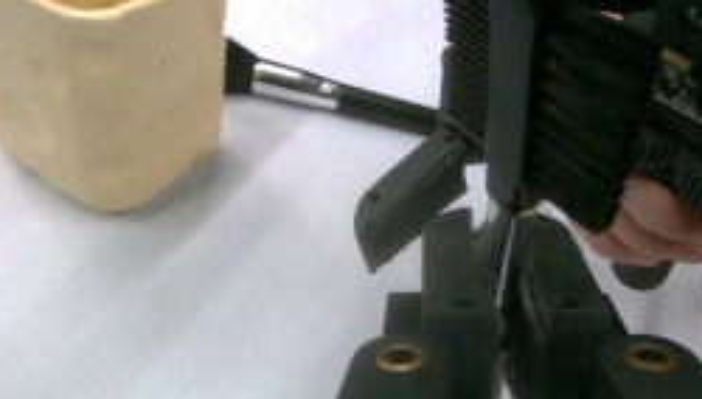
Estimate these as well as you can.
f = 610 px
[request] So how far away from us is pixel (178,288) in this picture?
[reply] 28 cm
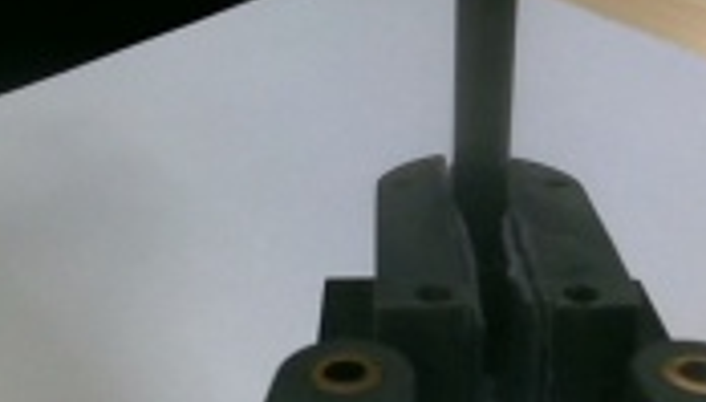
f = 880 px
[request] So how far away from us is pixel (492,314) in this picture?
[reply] 9 cm
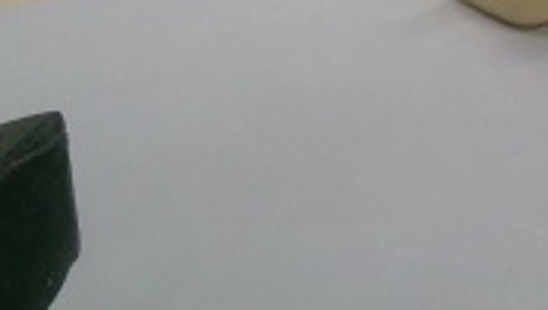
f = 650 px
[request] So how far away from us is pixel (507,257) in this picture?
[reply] 25 cm
